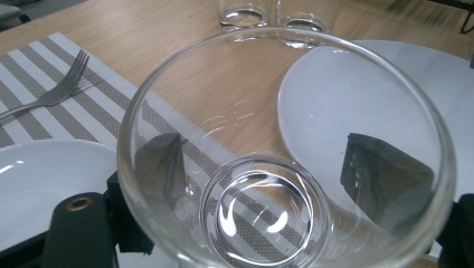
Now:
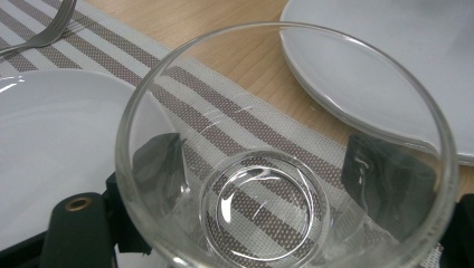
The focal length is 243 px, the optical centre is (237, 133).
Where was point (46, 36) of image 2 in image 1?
[56, 94]
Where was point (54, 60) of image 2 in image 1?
[61, 120]
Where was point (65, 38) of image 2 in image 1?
[73, 96]
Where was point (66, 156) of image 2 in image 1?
hidden
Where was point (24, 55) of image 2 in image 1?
[33, 114]
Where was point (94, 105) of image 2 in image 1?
[96, 176]
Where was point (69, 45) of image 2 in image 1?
[77, 104]
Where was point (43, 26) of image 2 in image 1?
[54, 82]
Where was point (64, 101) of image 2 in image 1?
[67, 170]
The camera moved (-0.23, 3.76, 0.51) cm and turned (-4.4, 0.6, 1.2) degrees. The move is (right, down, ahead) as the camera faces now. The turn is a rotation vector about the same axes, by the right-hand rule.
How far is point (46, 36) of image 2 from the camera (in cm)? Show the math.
Same point in image 1: (56, 94)
Lens distortion: small
Corrected for the turn = (56, 94) rotated by (4.4, -0.6, -1.2) degrees = (48, 78)
Shift in y = 78 - 36 = 42 px
Pixels from centre = 78 - 133 = -55 px
Depth = (focal length * move down - pixels from centre * move ahead) / shift = (243 * 3.76 - (-55) * 0.51) / 42 = (913.68 - (-28.05)) / 42 = 941.73 / 42 = 22.4 cm
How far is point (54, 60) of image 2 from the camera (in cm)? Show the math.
Same point in image 1: (61, 120)
Lens distortion: small
Corrected for the turn = (61, 120) rotated by (4.4, -0.6, -1.2) degrees = (55, 105)
Shift in y = 105 - 60 = 45 px
Pixels from centre = 105 - 133 = -28 px
Depth = (focal length * move down - pixels from centre * move ahead) / shift = (243 * 3.76 - (-28) * 0.51) / 45 = (913.68 - (-14.28)) / 45 = 927.96 / 45 = 20.6 cm
